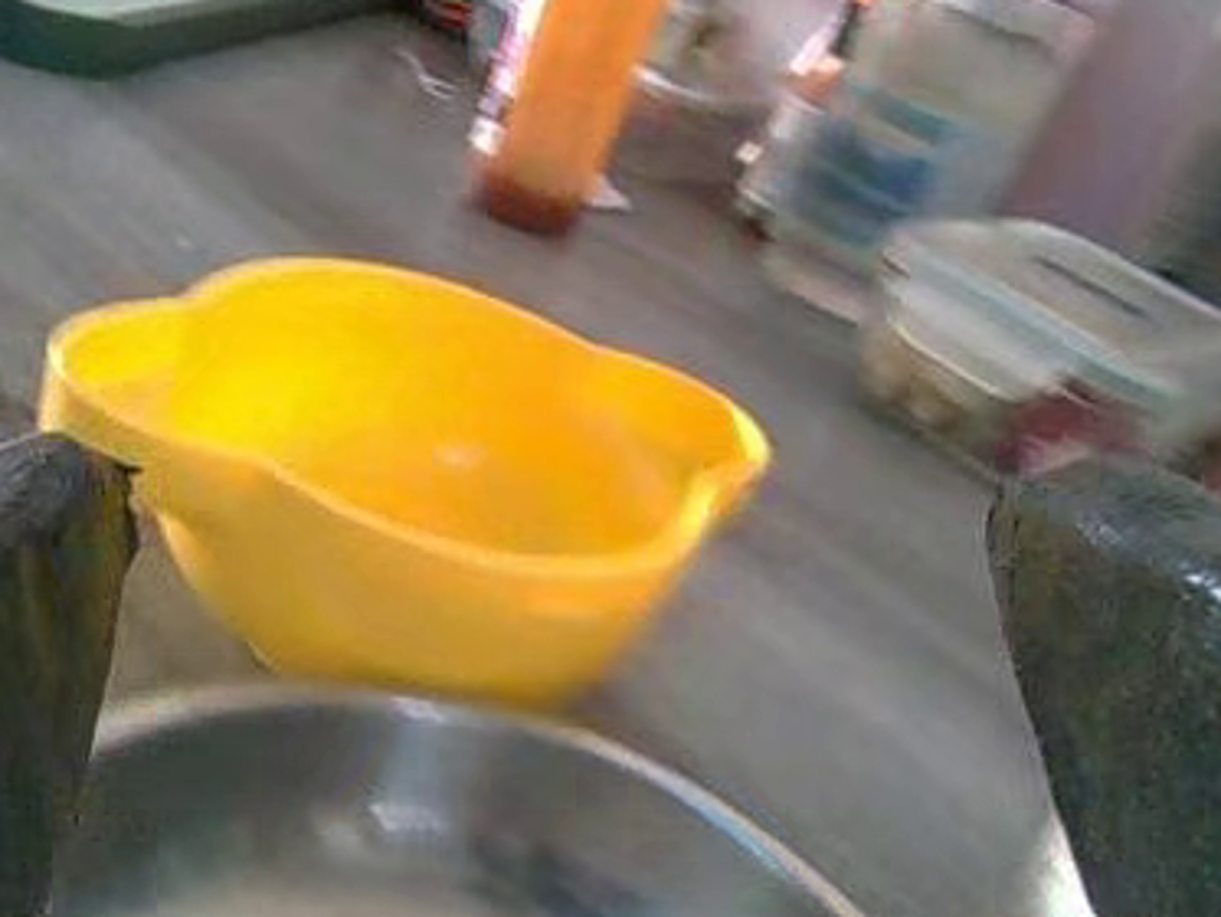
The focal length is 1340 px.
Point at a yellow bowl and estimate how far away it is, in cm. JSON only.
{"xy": [430, 492], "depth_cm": 28.5}
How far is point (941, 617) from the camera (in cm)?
35.7
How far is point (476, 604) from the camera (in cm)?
21.0
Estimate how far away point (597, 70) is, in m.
0.482
